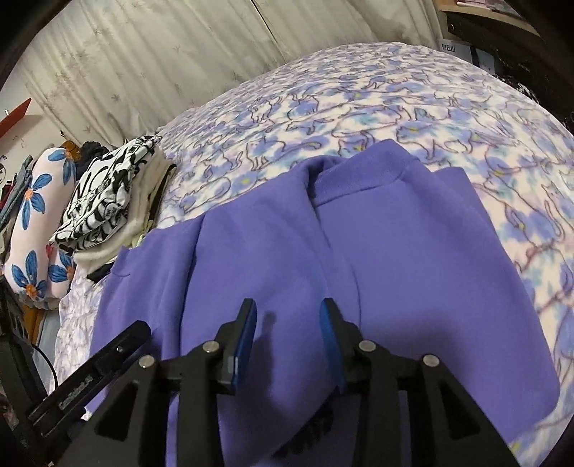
The camera is separated from the purple sweatshirt at (358,251) by 15.0 cm.
In the depth comparison of the point at (290,429) and the bed at (358,107), the closer one is the point at (290,429).
As the crow flies, the purple sweatshirt at (358,251) to the bed at (358,107) is 30.5 cm.
The distance from the camera to the point at (229,281) comes out to 16.8 cm.
The range from the camera to the point at (233,433) is 9.4 cm.
Measured point to point, the point at (290,429) and the point at (238,107) are 68.1 cm apart.
The direct distance between the point at (387,171) and the point at (229,281) works out to 16.8 cm.
The distance from the camera to the point at (190,148) is 49.5 cm.
